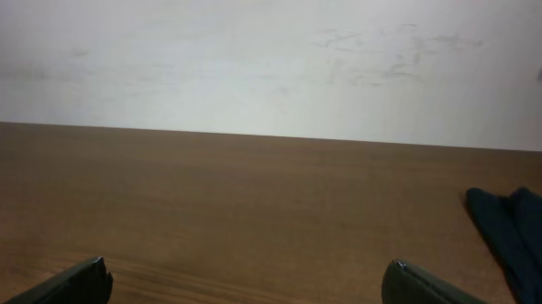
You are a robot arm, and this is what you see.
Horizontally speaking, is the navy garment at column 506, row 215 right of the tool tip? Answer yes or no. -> Yes
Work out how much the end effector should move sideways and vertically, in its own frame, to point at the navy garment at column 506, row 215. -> Right 328 mm, down 143 mm
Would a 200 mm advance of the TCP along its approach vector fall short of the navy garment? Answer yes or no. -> Yes
